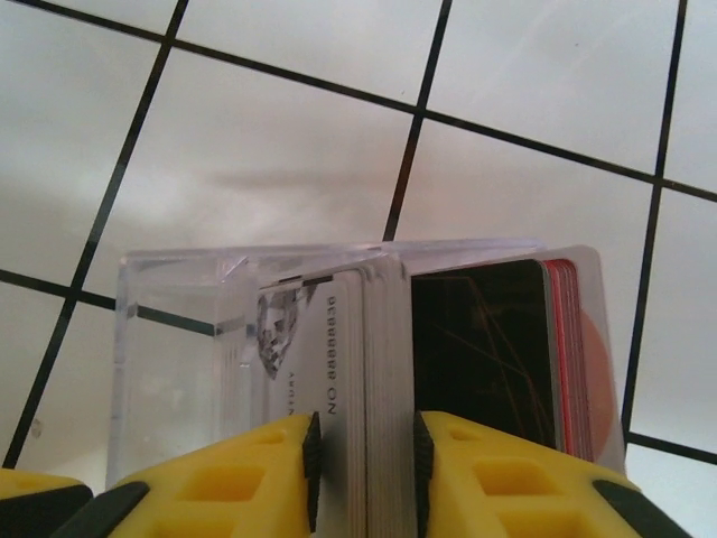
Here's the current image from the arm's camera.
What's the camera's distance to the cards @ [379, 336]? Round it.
9 cm
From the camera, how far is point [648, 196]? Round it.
17 cm
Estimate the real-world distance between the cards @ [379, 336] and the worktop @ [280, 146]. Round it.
10 cm
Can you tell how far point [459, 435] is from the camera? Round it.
8 cm
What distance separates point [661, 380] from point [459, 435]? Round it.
13 cm
